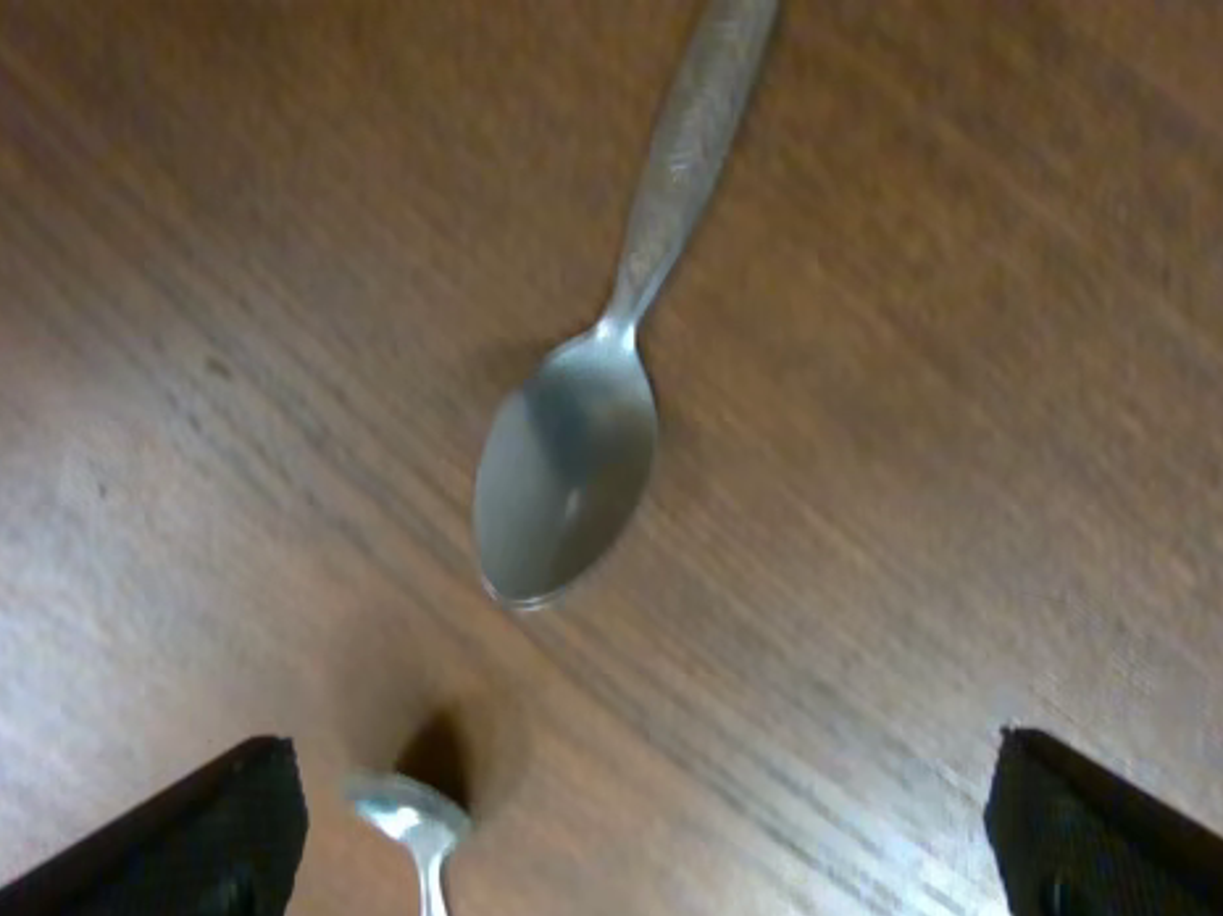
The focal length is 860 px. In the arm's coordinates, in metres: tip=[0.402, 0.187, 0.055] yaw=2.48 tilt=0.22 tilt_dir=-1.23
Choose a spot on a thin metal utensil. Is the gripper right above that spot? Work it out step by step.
Thin metal utensil: pixel (572, 443)
Spot straight below the gripper: (712, 548)
Error right in the picture ≈ -0.026 m
Error up in the picture ≈ 0.018 m
Picture right, in the arm's axes = (cos(yaw), sin(yaw)) = (cos(2.48), sin(2.48)) = (-0.789, 0.614)
Picture up, in the arm's axes = (-sin(yaw), cos(yaw)) = (-0.614, -0.789)
Move = error right × picture right + error up × picture up = -0.026 × (-0.789, 0.614) + 0.018 × (-0.614, -0.789) = (0.009, -0.030) m
New position = tip + move = (0.402, 0.187) + (0.009, -0.030) = (0.411, 0.157) m
Distance to move = √(0.009² + (-0.030)²) = 0.031 m
Lined up (within 0.02 m)? 0.031 ≥ 0.02, so no
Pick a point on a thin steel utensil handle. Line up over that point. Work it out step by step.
Thin steel utensil handle: pixel (729, 43)
Spot straight below the gripper: (712, 548)
Error right in the picture ≈ 0.001 m
Error up in the picture ≈ 0.082 m
Picture right, in the arm's axes = (cos(yaw), sin(yaw)) = (cos(2.48), sin(2.48)) = (-0.789, 0.614)
Picture up, in the arm's axes = (-sin(yaw), cos(yaw)) = (-0.614, -0.789)
Move = error right × picture right + error up × picture up = 0.001 × (-0.789, 0.614) + 0.082 × (-0.614, -0.789) = (-0.051, -0.064) m
New position = tip + move = (0.402, 0.187) + (-0.051, -0.064) = (0.351, 0.123) m
Distance to move = √((-0.051)² + (-0.064)²) = 0.082 m
Lined up before the move (within 0.02 m)? 0.082 ≥ 0.02, so no
